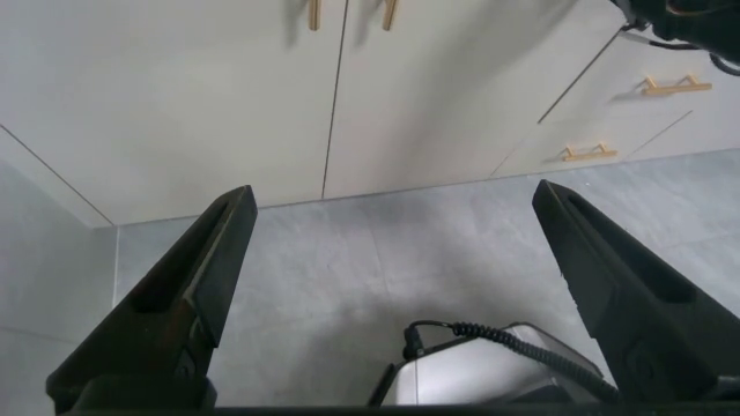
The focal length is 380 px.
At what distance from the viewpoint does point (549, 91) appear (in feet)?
2.072

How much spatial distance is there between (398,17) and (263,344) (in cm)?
63.8

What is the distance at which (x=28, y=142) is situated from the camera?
456mm

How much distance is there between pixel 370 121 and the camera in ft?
1.918

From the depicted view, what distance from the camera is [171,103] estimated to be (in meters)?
0.453

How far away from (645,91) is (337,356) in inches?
30.69

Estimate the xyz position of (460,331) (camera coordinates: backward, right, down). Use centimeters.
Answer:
(-61.7, 15.5, 19.8)

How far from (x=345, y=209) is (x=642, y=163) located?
98.0cm

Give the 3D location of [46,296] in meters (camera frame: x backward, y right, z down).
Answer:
(-0.541, -0.461, 0.125)

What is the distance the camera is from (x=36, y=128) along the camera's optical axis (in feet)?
1.440

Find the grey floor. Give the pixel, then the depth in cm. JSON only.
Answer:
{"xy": [347, 266], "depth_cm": 85.8}

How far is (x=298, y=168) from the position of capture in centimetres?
65.8

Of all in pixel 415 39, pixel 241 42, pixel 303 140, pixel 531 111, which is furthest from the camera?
pixel 531 111

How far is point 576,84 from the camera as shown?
0.628m

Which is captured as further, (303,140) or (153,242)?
(153,242)

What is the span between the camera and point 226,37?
1.279ft

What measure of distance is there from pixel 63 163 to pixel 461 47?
0.549 metres

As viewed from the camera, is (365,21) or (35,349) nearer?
(365,21)
